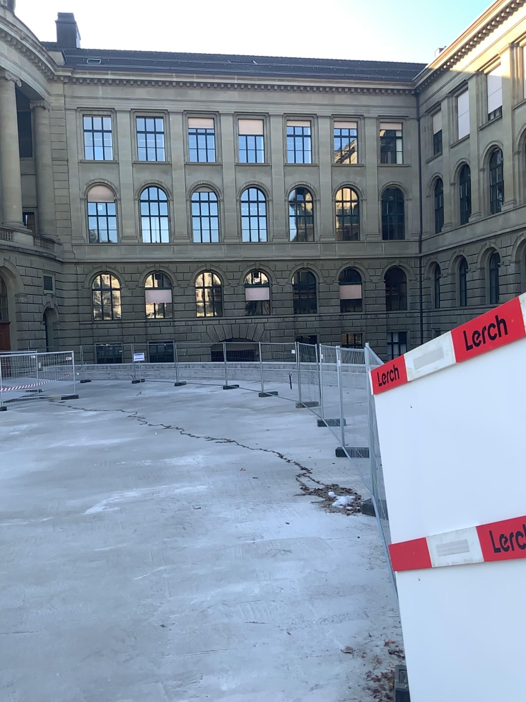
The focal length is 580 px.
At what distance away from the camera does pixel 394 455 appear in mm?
3307

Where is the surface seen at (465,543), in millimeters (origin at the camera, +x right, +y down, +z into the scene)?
(905, 885, 2584)

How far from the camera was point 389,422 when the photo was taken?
3.33 metres

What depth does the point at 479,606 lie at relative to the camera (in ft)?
8.13

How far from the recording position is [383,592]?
490cm

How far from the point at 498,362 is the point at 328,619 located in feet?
9.93

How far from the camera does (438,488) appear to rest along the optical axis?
9.26ft

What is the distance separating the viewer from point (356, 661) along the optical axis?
3984mm

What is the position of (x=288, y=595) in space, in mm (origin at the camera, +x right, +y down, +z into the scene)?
(216, 2104, 4871)

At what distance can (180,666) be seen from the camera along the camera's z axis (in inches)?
157

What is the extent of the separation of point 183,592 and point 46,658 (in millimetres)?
1219

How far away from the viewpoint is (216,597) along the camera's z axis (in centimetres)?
487

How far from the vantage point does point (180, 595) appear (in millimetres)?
4945

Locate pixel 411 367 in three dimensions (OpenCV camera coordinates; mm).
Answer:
(760, 123, 2969)
